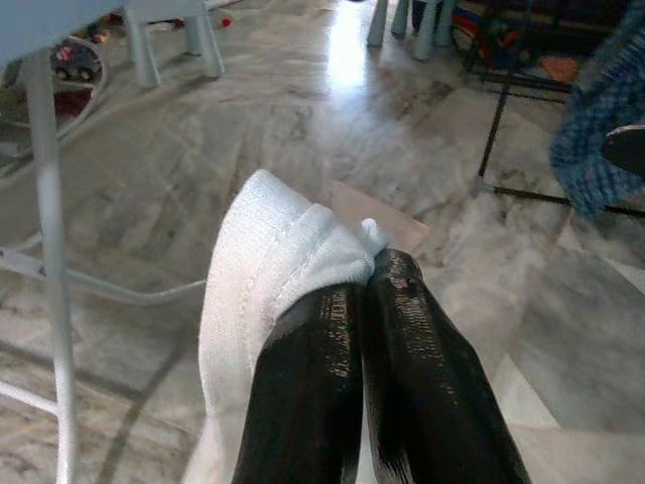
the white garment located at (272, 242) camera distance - 8.0 cm
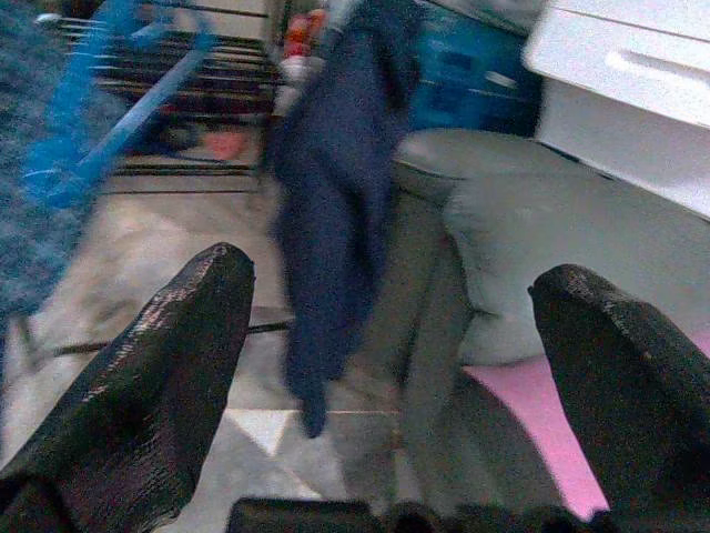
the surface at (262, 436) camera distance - 82.5 cm
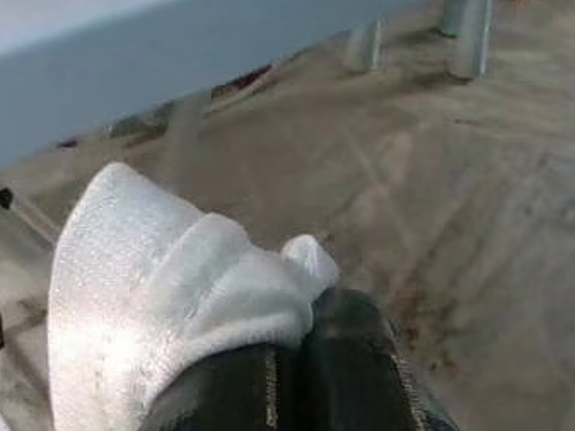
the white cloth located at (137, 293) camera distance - 8.1 cm
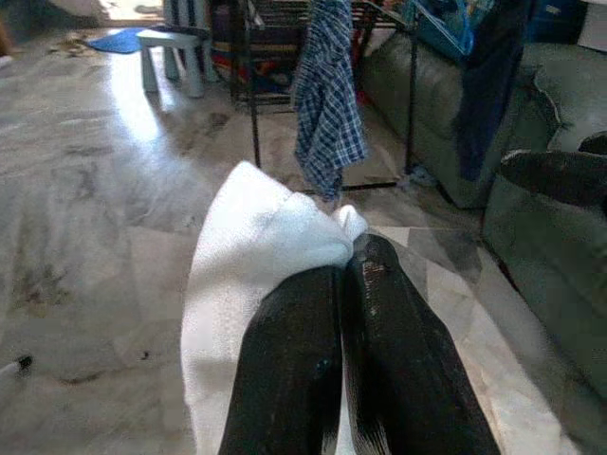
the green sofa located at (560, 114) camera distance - 82.9 cm
